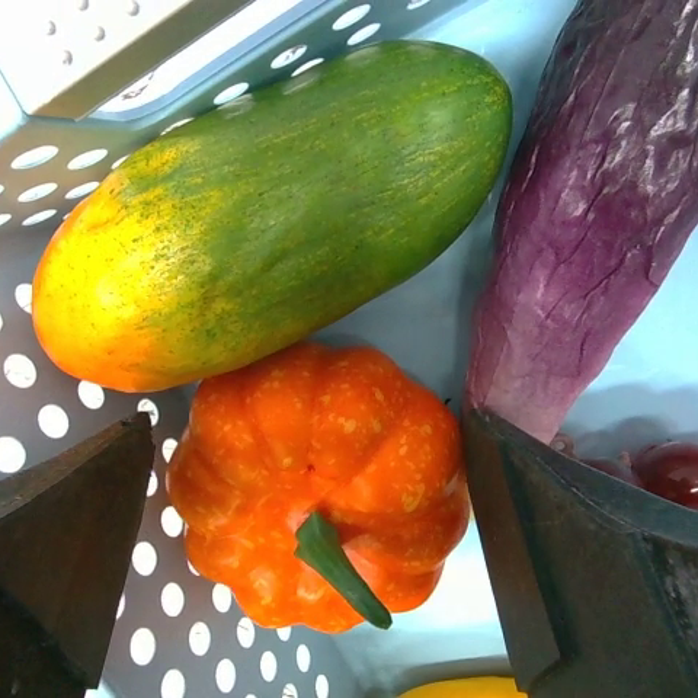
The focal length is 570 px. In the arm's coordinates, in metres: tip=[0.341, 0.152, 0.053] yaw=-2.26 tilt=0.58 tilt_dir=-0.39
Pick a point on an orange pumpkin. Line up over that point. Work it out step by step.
Orange pumpkin: pixel (317, 487)
Spot straight below the gripper: (310, 427)
Gap right in the image ≈ 0.006 m
Gap up in the image ≈ -0.006 m
Image right, in the arm's axes = (cos(yaw), sin(yaw)) = (cos(-2.26), sin(-2.26)) = (-0.636, -0.772)
Image up, in the arm's axes = (-sin(yaw), cos(yaw)) = (0.772, -0.636)
Move = gap right * image right + gap up * image up = 0.006 * (-0.636, -0.772) + (-0.006) * (0.772, -0.636) = (-0.008, -0.001) m
Goal = tip + move = (0.341, 0.152) + (-0.008, -0.001) = (0.333, 0.151) m
Distance to move = sqrt((-0.008)^2 + (-0.001)^2) = 0.008 m
Lined up already (within 0.02 m)? 0.008 < 0.02, so yes
